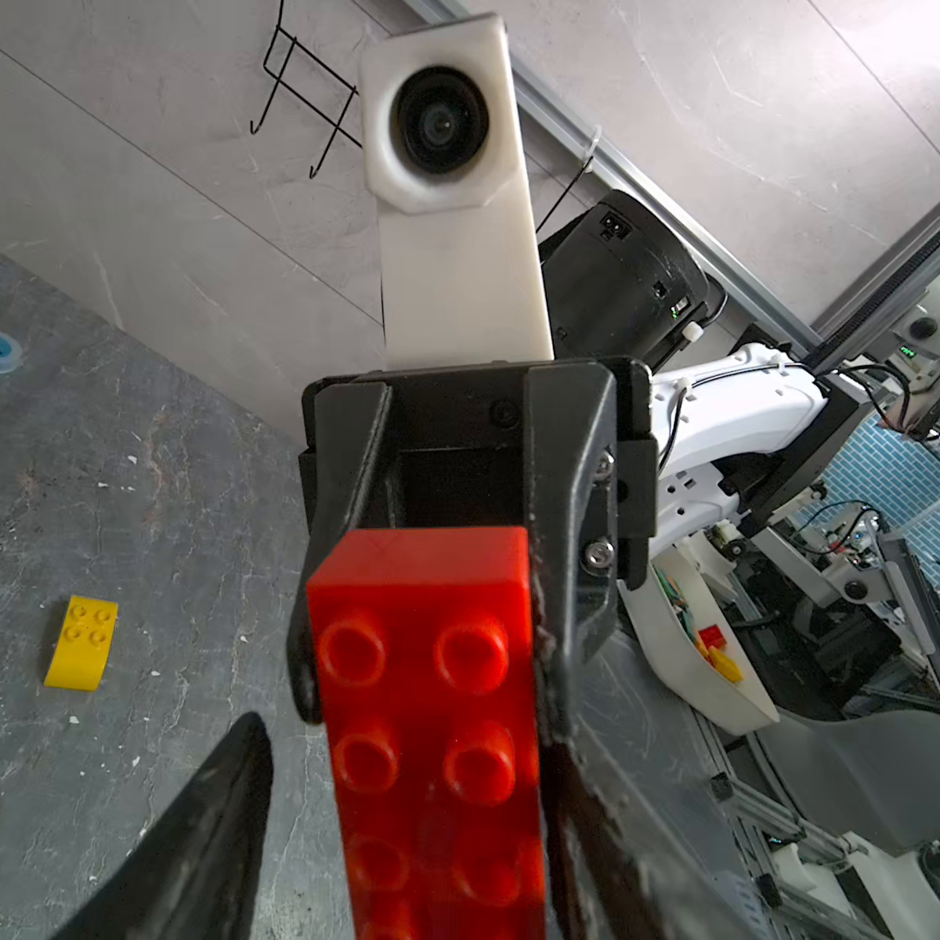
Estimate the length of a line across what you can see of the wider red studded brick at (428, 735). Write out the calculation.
Physical size: about 2.9 cm
Endpoints: (329, 740), (535, 730)
Apparent size = sqrt((535 - 329)^2 + (740 - 730)^2) = 206 px
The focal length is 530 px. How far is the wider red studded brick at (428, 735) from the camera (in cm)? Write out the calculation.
Depth = focal length * physical size / apparent size = 530 * 2.9 / 206 = 7.5 cm
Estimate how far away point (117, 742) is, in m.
0.348
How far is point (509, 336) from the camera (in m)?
0.128
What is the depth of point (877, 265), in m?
0.650
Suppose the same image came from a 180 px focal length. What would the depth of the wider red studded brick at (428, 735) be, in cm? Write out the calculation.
Depth = focal length * physical size / apparent size = 180 * 2.9 / 206 = 2.5 cm
